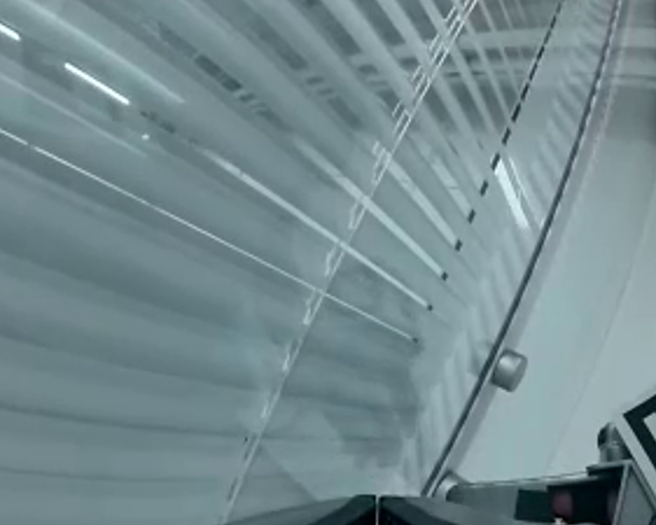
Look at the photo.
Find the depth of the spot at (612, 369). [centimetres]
106.3 centimetres
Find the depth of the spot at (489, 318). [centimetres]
25.8 centimetres
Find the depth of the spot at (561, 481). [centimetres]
15.2 centimetres
